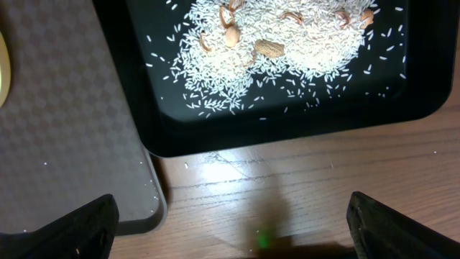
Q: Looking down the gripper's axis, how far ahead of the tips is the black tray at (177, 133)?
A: 16.3cm
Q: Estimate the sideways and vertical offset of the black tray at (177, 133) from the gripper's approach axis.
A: 5.7cm to the left, 4.2cm down
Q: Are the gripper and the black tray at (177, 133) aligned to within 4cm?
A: No
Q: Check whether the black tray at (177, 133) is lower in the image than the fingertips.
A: No
